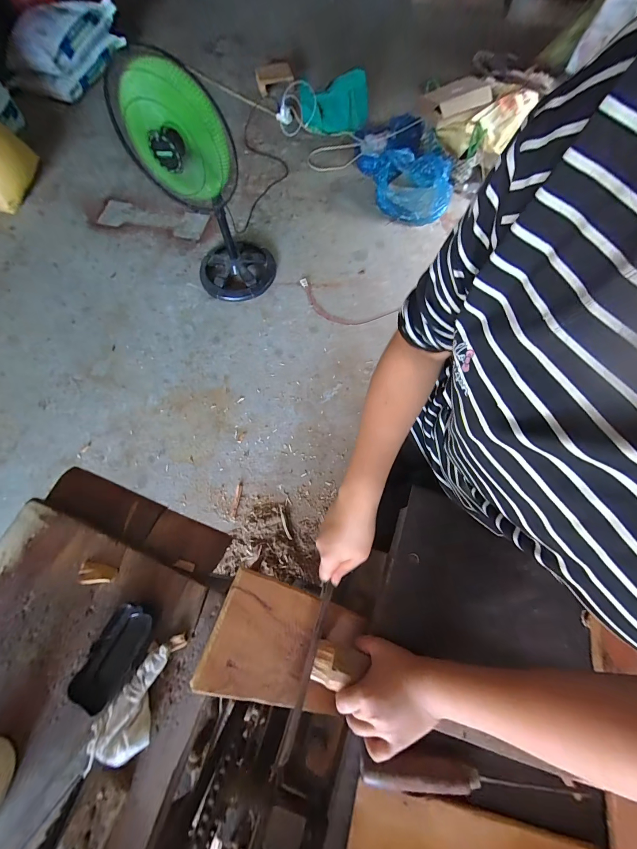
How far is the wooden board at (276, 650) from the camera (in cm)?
42.0
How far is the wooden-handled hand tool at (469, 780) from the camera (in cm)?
37.7
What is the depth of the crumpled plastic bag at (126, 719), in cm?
36.8
